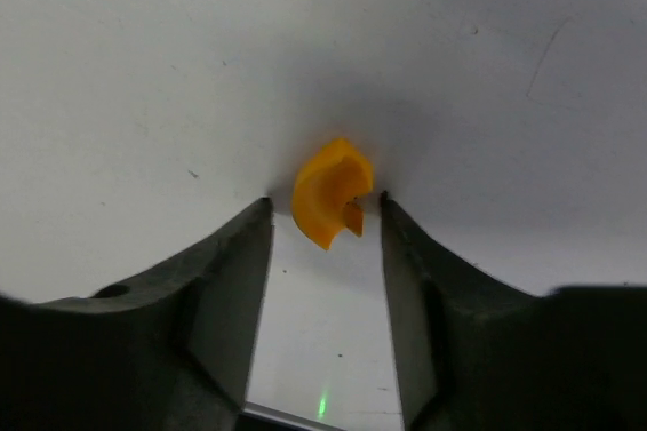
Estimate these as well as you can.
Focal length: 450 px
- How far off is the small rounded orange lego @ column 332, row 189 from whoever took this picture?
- 135 mm or so.
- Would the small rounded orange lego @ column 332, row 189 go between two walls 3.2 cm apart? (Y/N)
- Y
